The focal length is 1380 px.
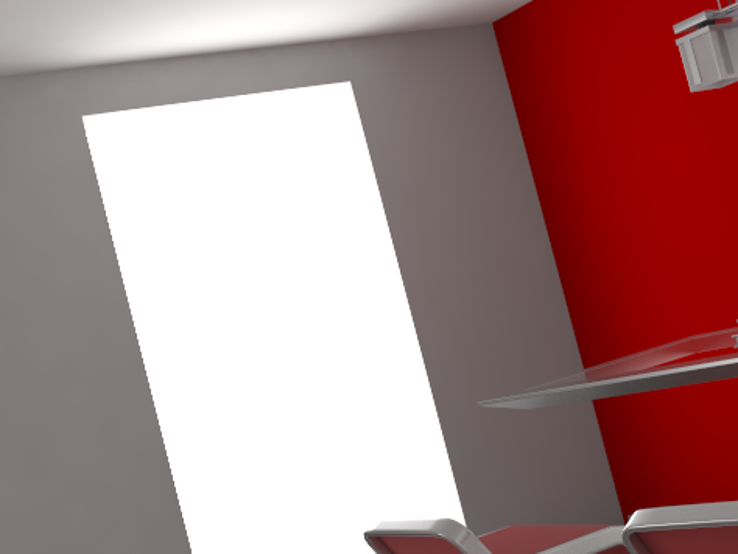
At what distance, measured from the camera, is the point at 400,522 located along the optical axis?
2778 millimetres

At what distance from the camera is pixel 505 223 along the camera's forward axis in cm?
665

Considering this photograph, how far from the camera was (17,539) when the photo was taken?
523 centimetres

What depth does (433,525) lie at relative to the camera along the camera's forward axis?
2646 mm

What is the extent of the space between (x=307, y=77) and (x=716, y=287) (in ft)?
6.69

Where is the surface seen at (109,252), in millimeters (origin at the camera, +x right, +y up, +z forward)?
(-1039, 97, 5607)

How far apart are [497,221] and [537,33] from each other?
918mm

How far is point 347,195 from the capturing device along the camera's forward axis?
6543 mm

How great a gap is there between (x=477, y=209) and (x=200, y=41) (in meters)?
1.61

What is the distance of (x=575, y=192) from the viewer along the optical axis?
21.5 ft

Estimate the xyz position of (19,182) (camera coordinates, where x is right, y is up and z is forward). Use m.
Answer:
(-1.36, 0.37, 5.47)

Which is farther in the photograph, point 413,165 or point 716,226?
point 413,165

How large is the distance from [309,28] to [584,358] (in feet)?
6.90

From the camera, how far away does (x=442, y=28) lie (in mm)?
6660

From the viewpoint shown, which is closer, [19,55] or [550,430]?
[19,55]

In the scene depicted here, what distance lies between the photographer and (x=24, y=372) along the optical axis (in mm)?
5348

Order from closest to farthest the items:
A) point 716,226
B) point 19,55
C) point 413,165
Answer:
point 19,55 → point 716,226 → point 413,165

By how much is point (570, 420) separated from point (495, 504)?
610mm

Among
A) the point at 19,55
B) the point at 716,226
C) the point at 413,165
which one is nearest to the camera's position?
the point at 19,55

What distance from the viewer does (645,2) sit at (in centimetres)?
593

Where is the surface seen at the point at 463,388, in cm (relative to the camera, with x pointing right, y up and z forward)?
(44, -51, 636)

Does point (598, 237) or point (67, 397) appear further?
point (598, 237)

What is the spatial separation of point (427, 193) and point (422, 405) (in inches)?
38.8
